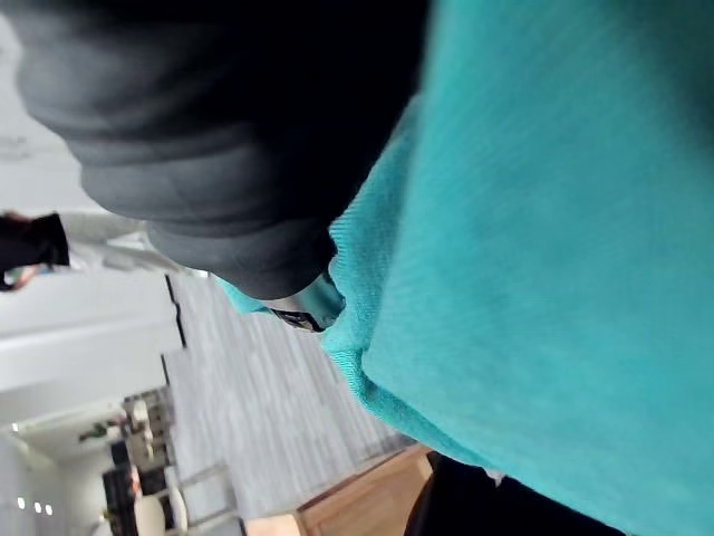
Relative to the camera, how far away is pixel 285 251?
3.07 inches

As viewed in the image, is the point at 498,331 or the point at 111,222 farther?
the point at 111,222

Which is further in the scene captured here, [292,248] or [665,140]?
[292,248]

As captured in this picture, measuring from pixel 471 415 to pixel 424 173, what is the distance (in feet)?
0.191

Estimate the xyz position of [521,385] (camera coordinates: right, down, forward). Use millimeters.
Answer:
(35, 21, 68)

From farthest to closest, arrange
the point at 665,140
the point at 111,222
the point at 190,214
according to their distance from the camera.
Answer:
the point at 111,222 → the point at 190,214 → the point at 665,140

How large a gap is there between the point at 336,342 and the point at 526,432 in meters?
0.055

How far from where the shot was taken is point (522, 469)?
0.080 metres

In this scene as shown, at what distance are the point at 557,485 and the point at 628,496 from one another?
14 mm

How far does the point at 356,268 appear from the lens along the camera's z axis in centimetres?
9.0

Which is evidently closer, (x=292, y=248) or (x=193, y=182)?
(x=193, y=182)

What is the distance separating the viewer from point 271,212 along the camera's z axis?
66 millimetres

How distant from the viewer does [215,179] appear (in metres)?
0.056

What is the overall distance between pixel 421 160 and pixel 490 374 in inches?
1.83

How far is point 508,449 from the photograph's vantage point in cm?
7.9

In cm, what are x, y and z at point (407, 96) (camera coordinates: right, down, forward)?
(1.1, -3.5, 6.5)

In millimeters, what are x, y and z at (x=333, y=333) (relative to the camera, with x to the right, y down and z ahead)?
(-5, 16, 103)

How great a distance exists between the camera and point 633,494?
0.062 meters

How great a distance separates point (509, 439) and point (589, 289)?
0.042 m

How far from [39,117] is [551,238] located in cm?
8.0

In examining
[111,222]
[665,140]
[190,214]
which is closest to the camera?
[665,140]

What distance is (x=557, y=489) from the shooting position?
75mm

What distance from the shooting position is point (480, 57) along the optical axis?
0.163ft
